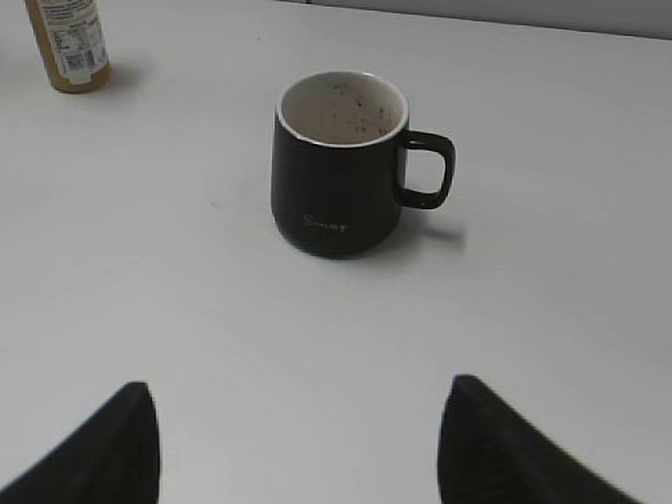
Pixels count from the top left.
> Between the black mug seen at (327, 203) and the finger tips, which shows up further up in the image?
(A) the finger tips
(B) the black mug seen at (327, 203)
B
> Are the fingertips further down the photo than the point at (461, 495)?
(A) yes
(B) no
B
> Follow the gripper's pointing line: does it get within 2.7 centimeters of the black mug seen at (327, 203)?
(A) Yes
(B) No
B
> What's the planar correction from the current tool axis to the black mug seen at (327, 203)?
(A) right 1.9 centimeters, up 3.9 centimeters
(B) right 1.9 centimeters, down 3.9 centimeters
B
